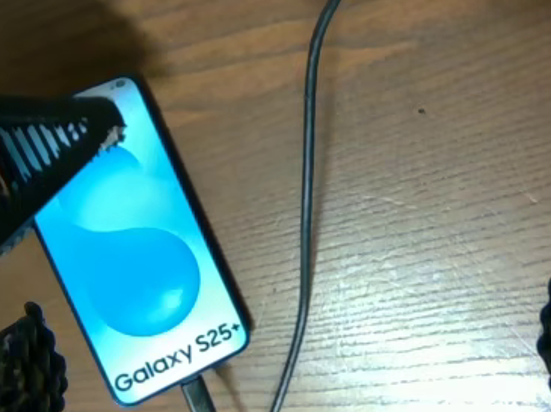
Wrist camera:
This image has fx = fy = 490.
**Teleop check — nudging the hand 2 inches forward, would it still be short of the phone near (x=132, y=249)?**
yes

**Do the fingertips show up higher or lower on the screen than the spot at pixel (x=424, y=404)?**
The fingertips are higher in the photo.

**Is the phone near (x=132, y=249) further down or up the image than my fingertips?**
In the image, the phone near (x=132, y=249) appears further up.

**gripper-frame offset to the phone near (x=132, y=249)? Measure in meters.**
Shift 0.082 meters left, 0.077 meters down and 0.146 meters forward.

